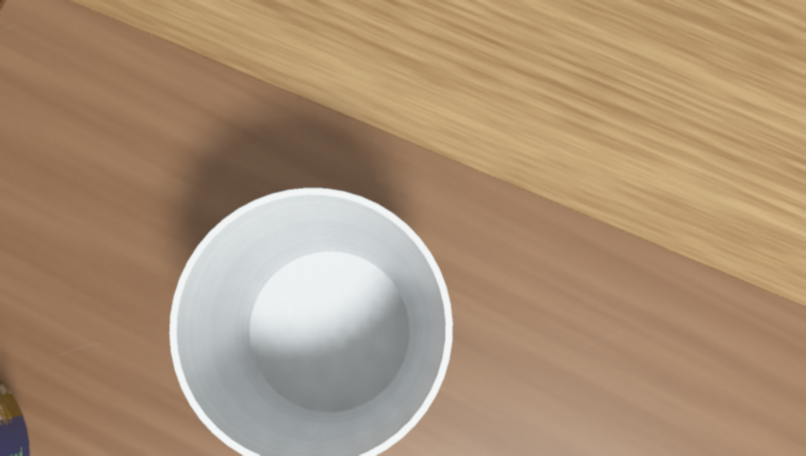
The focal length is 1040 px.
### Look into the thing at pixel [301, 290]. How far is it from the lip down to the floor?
65 millimeters

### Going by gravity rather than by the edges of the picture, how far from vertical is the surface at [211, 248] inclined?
4 degrees

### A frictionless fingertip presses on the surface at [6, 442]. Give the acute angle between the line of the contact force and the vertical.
85 degrees

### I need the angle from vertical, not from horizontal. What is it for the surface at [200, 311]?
5 degrees

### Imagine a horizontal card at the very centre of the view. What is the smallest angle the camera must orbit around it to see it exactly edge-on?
84 degrees

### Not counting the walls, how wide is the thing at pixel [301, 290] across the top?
58 millimeters

